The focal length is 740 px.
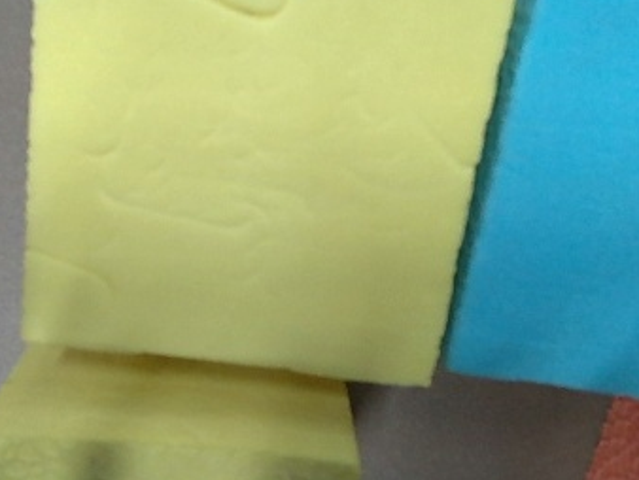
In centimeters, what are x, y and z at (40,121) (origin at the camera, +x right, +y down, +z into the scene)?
(-3.9, -1.7, 10.0)

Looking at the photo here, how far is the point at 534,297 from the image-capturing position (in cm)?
11.3

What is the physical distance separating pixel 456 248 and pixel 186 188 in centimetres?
4.0

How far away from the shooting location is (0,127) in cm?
15.5

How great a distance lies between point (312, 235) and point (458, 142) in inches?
0.95

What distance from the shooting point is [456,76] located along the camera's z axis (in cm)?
10.4

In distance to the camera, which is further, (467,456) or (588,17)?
(467,456)

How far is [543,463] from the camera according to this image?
18.5 centimetres

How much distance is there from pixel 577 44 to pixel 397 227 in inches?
1.34

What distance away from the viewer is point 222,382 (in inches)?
4.83

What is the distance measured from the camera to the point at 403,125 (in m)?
0.105

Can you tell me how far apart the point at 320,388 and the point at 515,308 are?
0.035 metres

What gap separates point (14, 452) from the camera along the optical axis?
105 millimetres

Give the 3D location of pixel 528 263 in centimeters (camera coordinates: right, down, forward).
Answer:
(3.0, 0.4, 11.1)

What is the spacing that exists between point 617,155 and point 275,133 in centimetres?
4.8

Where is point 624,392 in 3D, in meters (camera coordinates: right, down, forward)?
(0.046, 0.023, 0.117)

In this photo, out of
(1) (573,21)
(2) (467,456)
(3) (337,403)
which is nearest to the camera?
(1) (573,21)

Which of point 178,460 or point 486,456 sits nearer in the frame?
point 178,460

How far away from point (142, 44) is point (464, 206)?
0.167ft

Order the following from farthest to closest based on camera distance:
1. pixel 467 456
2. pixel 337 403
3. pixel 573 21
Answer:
pixel 467 456 > pixel 337 403 > pixel 573 21

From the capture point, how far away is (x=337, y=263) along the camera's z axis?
109mm

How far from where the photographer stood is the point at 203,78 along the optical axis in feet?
0.332

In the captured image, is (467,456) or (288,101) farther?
(467,456)
